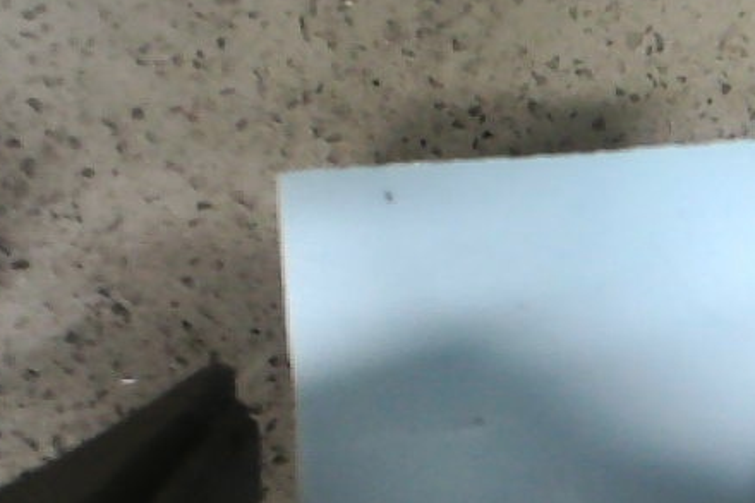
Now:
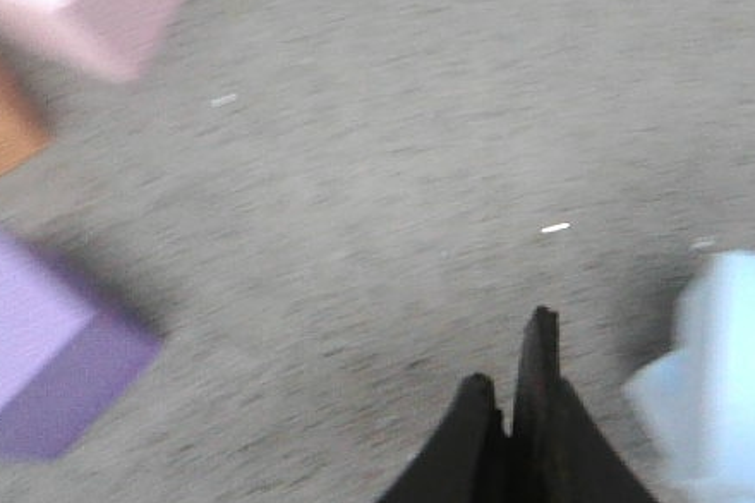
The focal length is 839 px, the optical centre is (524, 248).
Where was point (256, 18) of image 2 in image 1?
out of view
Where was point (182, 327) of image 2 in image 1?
[45, 258]
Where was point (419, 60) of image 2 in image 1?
out of view
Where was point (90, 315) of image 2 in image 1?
out of view
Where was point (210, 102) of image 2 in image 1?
out of view
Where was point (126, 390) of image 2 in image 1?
out of view
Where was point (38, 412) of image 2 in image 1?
out of view
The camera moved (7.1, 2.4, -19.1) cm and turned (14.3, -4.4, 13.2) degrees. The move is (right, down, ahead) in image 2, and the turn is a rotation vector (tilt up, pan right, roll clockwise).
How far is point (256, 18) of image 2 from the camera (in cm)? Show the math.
Same point in image 1: out of view, so can't triangulate
Depth by eye ≈ 37.6 cm
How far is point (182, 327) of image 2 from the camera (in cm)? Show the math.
Same point in image 1: (45, 258)
Lens distortion: small
Without the rotation = (45, 258) rotated by (-14.3, 4.4, -13.2) degrees = (144, 571)
Parallax in y = 571 - 327 = 244 px
Pixels from centre = 571 - 248 = 323 px
Depth = (focal length × move down - pixels from centre × move ahead) / parallax = (839 × 2.4 - 323 × (-19.1)) / 244 = (2013.6 - (-6169.3)) / 244 = 8182.9 / 244 = 33.5 cm
